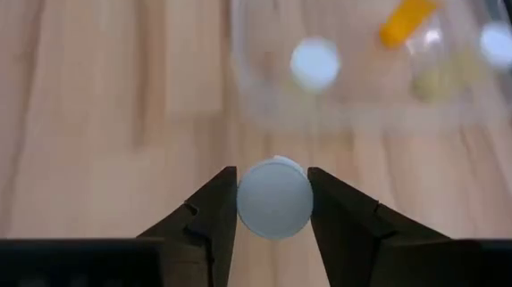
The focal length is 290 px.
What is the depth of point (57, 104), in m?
0.201
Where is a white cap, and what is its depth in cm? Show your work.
Position in the image: (274, 196)
Edges: (274, 157), (274, 238)
Size in pixels = 238 - 157 = 81 px
True size: about 2.7 cm
Distance = focal length * true size / size in pixels = 290 * 2.7 / 81 = 9.7 cm
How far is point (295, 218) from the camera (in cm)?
9.7
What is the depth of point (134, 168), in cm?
19.3
